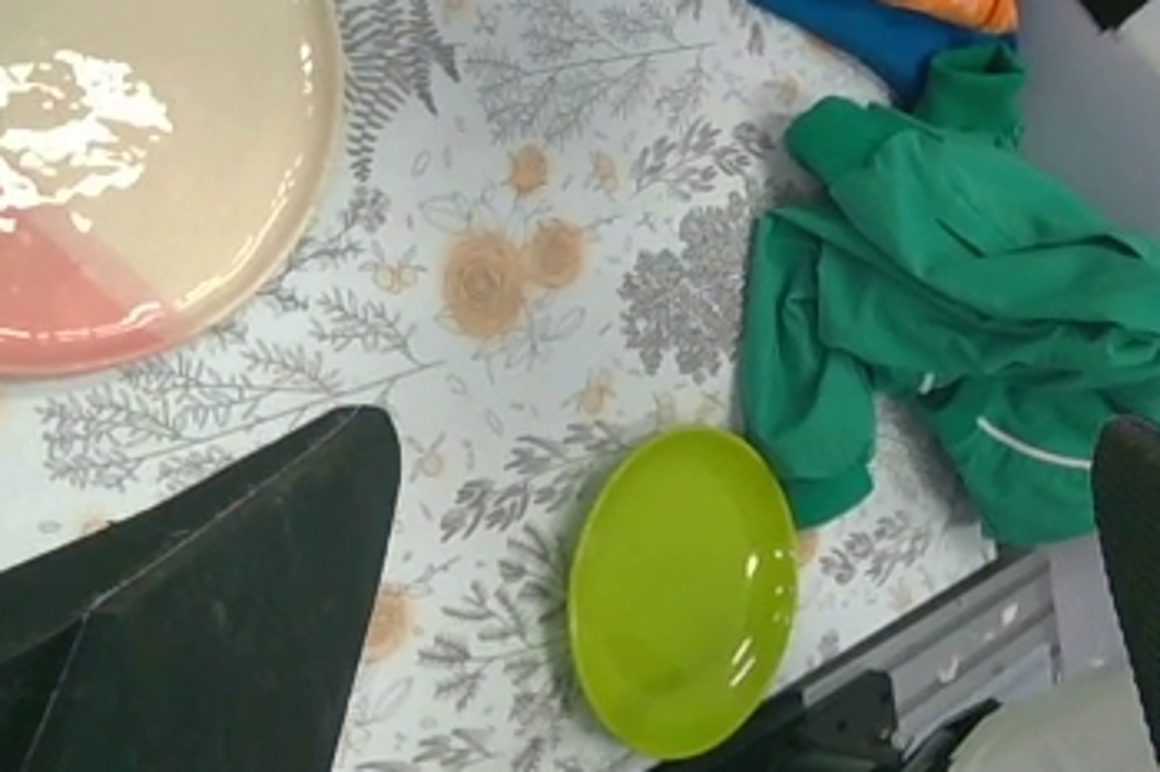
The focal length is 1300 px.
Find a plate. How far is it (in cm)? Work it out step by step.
Pixel: (681, 594)
Endpoints: (684, 432), (684, 757)
Size in pixels = 757 - 432 = 325 px
Actual size ≈ 14.9 cm
Distance from the camera = focal length × actual size / size in pixels = 1300 × 14.9 / 325 = 59.6 cm
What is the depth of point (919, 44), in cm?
75.3
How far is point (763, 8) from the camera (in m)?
0.69
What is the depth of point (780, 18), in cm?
70.0
